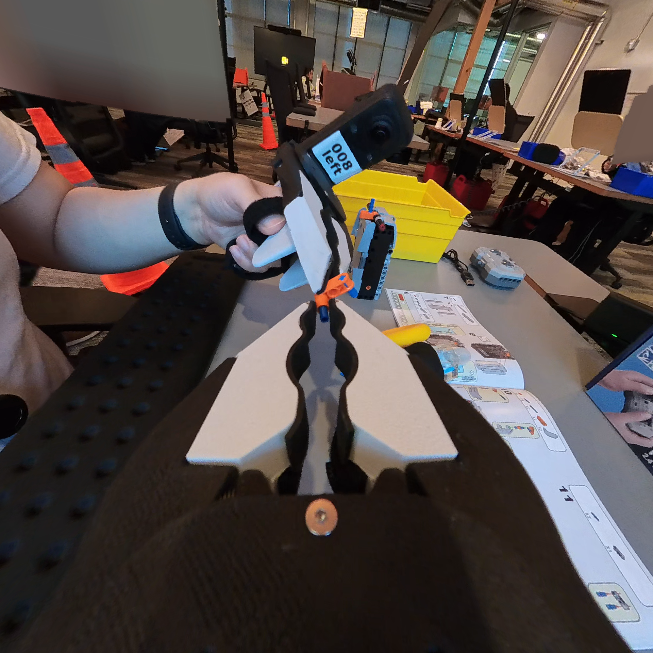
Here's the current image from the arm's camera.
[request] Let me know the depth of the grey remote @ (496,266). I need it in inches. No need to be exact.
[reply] Looks like 18 in.
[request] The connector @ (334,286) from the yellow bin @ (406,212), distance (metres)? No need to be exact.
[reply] My estimate is 0.36 m.
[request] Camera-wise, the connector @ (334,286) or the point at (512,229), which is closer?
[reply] Going with the connector @ (334,286).
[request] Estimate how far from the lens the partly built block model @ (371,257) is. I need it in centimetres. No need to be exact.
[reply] Somewhere near 36 cm.
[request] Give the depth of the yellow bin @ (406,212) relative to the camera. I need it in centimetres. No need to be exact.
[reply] 45 cm from the camera.
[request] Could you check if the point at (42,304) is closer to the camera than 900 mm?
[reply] Yes.
